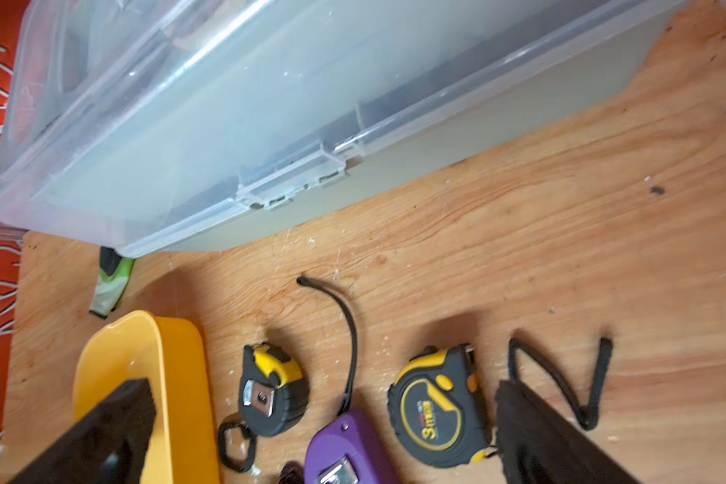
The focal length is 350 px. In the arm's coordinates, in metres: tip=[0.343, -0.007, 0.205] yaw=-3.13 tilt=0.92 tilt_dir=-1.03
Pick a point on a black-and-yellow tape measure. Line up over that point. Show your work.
Black-and-yellow tape measure: at (438, 413)
Going straight down, the gripper lands at: (469, 353)
Error right in the picture ≈ -0.021 m
Error up in the picture ≈ -0.034 m
Picture right, in the arm's axes = (cos(yaw), sin(yaw)) = (cos(-3.13), sin(-3.13)) = (-1.000, -0.012)
Picture up, in the arm's axes = (-sin(yaw), cos(yaw)) = (0.012, -1.000)
Move = error right × picture right + error up × picture up = -0.021 × (-1.000, -0.012) + (-0.034) × (0.012, -1.000) = (0.021, 0.034) m
New position = tip + move = (0.343, -0.007) + (0.021, 0.034) = (0.364, 0.027) m
Length of the move = √(0.021² + 0.034²) = 0.040 m
Already lined up (within 0.02 m)? 0.040 ≥ 0.02, so no
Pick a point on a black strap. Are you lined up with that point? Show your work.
Black strap: at (251, 436)
Going straight down, the gripper lands at: (469, 353)
Error right in the picture ≈ -0.214 m
Error up in the picture ≈ -0.084 m
Picture right, in the arm's axes = (cos(yaw), sin(yaw)) = (cos(-3.13), sin(-3.13)) = (-1.000, -0.012)
Picture up, in the arm's axes = (-sin(yaw), cos(yaw)) = (0.012, -1.000)
Move = error right × picture right + error up × picture up = -0.214 × (-1.000, -0.012) + (-0.084) × (0.012, -1.000) = (0.213, 0.087) m
New position = tip + move = (0.343, -0.007) + (0.213, 0.087) = (0.556, 0.080) m
Length of the move = √(0.213² + 0.087²) = 0.230 m
Lined up (within 0.02 m)? 0.230 ≥ 0.02, so no
